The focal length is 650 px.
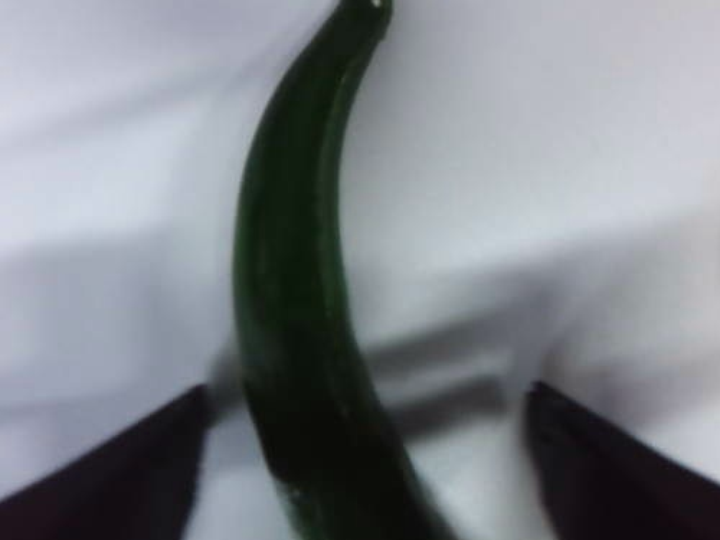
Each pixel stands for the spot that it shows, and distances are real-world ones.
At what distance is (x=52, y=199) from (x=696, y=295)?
0.441ft

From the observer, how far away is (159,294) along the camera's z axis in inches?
5.27

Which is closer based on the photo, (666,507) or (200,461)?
(666,507)

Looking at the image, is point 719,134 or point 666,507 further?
point 719,134

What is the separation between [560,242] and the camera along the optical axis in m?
0.137

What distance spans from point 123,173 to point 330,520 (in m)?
0.079

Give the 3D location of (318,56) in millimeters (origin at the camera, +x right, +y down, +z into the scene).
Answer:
(-8, -40, 122)

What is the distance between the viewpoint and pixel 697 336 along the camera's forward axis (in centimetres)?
13.8

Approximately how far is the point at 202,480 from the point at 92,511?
4.3cm

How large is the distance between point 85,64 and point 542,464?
0.119m

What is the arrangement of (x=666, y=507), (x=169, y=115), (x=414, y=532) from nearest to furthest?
(x=666, y=507)
(x=414, y=532)
(x=169, y=115)

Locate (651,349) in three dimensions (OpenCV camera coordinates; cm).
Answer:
(6.1, 1.7, 13.7)

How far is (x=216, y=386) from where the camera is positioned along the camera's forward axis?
13.3cm

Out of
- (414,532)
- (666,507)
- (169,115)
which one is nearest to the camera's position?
(666,507)

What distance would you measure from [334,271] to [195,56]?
0.055m

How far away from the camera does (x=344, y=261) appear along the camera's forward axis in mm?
134

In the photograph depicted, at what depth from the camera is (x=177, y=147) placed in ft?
0.440

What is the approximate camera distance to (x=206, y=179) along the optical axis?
0.441ft

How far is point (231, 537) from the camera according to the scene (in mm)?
134

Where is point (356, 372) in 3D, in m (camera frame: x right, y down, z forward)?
(-0.001, 0.018, 0.117)

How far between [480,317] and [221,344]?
54 millimetres

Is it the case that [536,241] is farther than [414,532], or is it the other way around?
[536,241]

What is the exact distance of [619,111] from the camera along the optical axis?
0.448 ft
